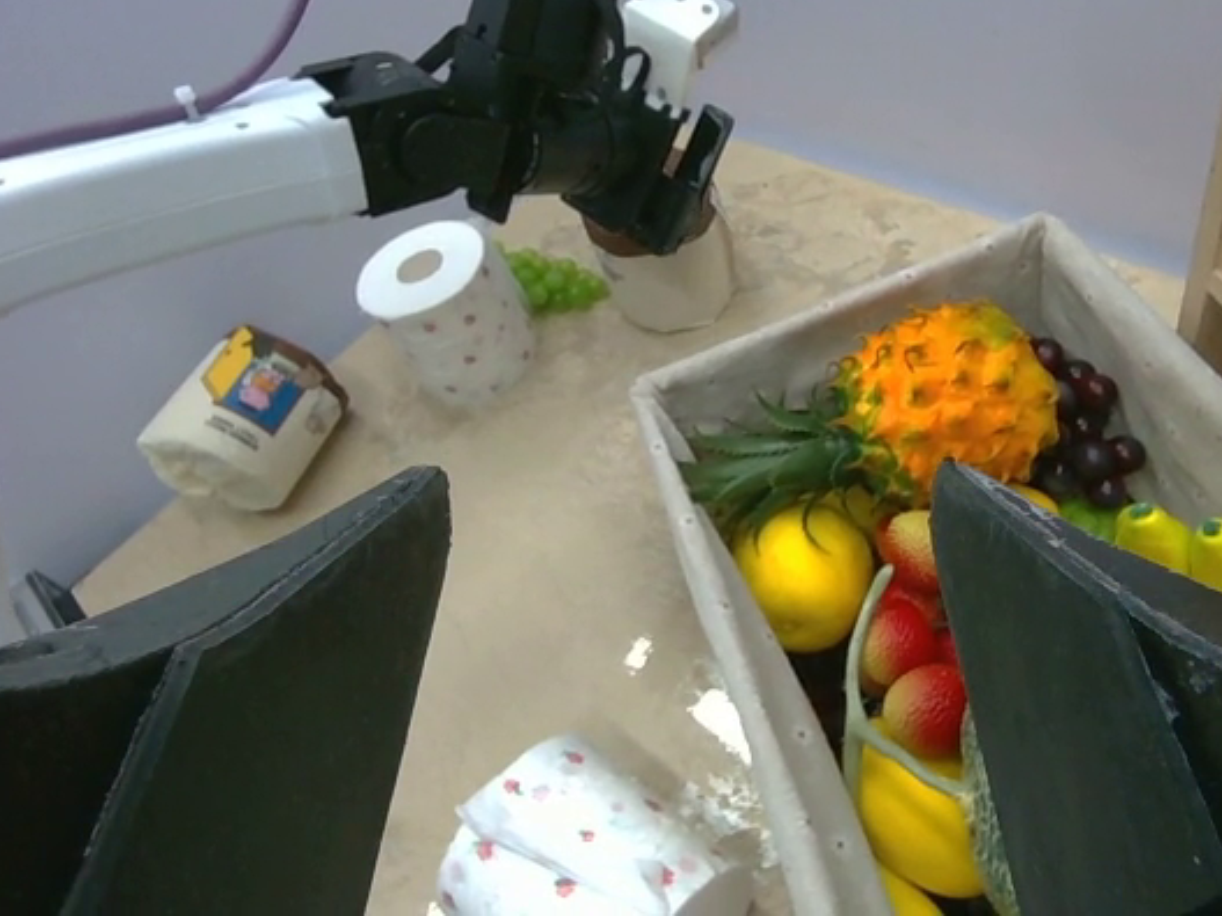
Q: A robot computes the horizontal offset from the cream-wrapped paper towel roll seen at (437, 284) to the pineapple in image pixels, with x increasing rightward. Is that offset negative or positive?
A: positive
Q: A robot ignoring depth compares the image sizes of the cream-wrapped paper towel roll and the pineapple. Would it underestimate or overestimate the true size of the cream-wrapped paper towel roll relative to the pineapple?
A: underestimate
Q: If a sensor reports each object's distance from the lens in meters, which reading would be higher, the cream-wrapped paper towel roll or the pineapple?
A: the cream-wrapped paper towel roll
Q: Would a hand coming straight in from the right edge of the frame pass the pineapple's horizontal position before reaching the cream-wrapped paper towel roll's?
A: yes
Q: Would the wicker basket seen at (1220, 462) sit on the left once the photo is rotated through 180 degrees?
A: yes
